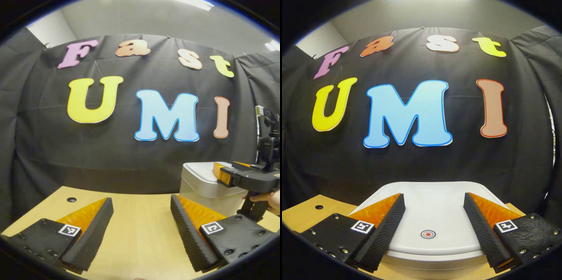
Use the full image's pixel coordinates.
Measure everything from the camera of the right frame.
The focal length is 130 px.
distance camera point (522, 135)
Answer in centimeters.

44.4

what is distance of point (347, 147) to the camera
Answer in centimeters.

46.7

From the camera's point of view, is point (415, 147) or point (435, 219) farther away?

point (415, 147)

What distance is point (490, 131) from the camera at in centimeters?

45.1

Point (443, 77): more than 80 centimeters from the lens or not? Yes or no?

No

